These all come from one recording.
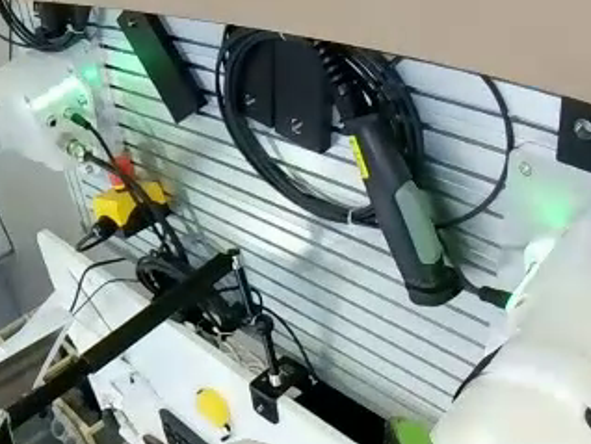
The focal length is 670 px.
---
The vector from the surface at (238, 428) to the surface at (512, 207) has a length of 604 millimetres.
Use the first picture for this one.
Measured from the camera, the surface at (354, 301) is 745 millimetres away.
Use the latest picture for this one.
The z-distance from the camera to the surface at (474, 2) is 310 millimetres.
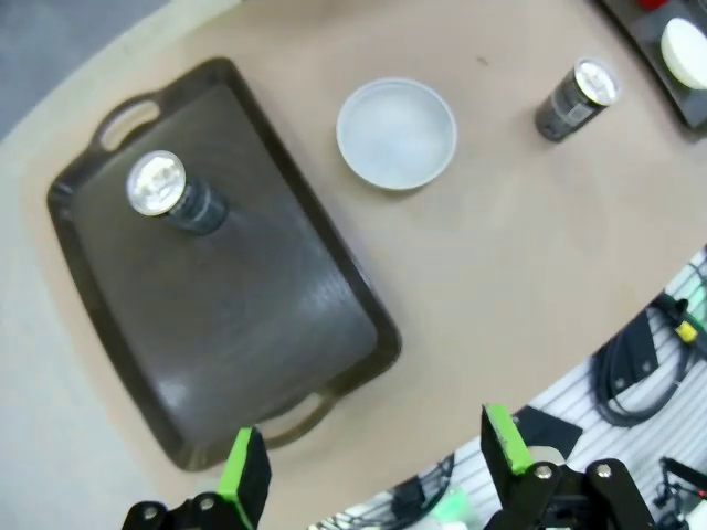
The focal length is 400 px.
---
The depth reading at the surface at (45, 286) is 403 millimetres.
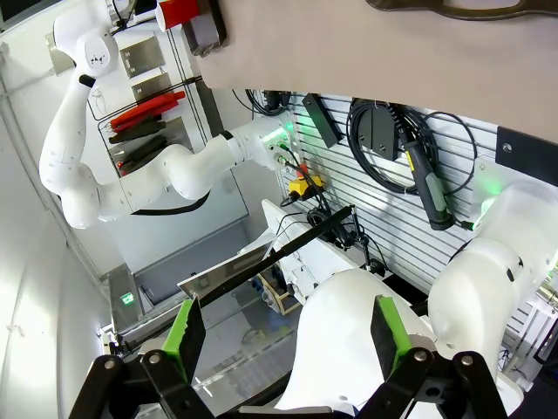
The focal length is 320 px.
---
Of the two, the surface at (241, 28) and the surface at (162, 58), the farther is the surface at (162, 58).
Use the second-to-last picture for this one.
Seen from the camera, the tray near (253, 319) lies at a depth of 396 millimetres.
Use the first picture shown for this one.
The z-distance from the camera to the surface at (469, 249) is 589 millimetres.
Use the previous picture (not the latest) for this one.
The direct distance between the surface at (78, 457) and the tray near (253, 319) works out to 320 millimetres.
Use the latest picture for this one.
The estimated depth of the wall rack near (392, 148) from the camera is 611 millimetres.
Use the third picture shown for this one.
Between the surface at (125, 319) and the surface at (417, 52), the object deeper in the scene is the surface at (125, 319).
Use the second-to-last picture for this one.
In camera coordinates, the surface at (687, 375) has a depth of 529 millimetres.
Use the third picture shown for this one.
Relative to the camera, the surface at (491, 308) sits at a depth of 277 millimetres.
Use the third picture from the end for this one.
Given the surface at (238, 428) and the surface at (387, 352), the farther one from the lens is the surface at (238, 428).
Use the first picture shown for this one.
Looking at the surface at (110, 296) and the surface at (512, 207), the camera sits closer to the surface at (512, 207).
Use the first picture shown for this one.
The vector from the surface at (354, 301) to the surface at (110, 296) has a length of 473 millimetres.
